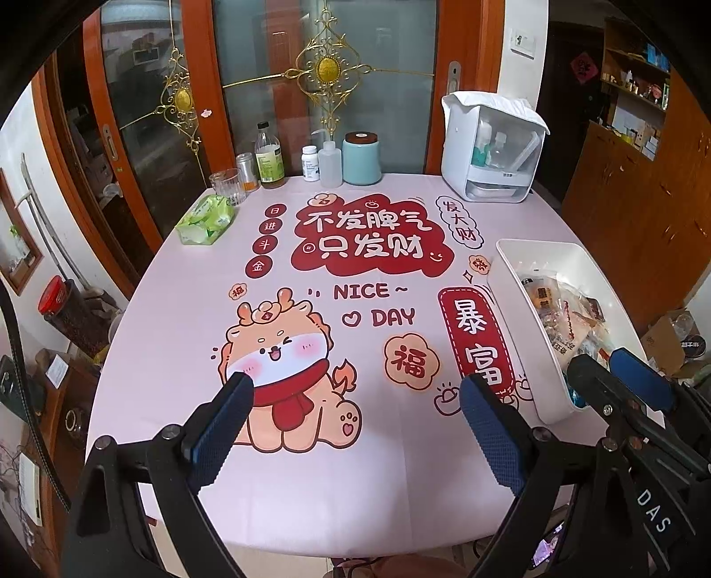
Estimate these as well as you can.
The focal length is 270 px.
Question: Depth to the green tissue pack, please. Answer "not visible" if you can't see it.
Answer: The camera is 56.7 centimetres from the green tissue pack.

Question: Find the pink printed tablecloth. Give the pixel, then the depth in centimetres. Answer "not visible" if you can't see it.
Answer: column 356, row 467, 29.3 centimetres

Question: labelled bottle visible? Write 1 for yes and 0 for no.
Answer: 1

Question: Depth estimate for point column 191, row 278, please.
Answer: About 50.4 centimetres from the camera.

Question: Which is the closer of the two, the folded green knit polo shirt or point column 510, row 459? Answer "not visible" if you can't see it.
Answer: not visible

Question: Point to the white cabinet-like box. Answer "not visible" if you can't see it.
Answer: column 489, row 147

